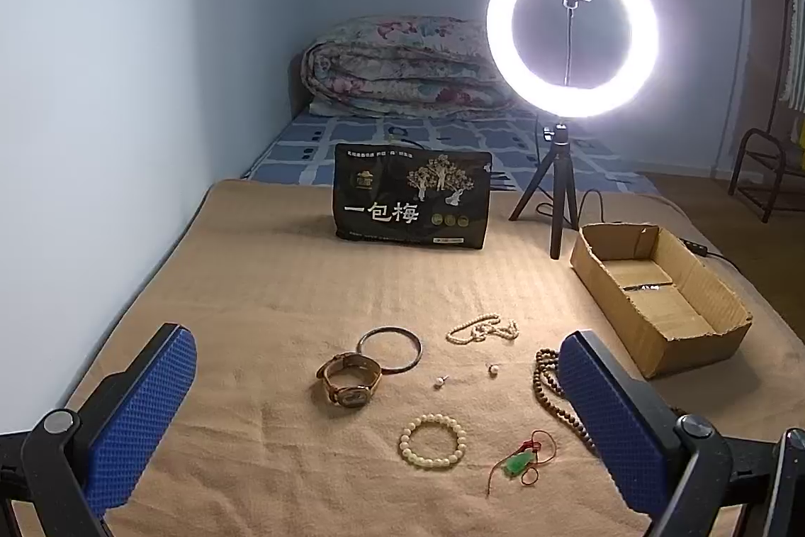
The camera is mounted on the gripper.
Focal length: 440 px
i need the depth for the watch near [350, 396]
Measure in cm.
approx. 38.9 cm
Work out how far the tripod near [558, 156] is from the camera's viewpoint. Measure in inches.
approx. 25.2 in
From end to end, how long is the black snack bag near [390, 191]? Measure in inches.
approx. 9.2 in
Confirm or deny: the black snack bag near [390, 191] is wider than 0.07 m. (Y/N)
Y
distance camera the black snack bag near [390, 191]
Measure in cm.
approx. 65.3 cm
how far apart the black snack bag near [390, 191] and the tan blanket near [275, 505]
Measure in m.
approx. 0.462 m
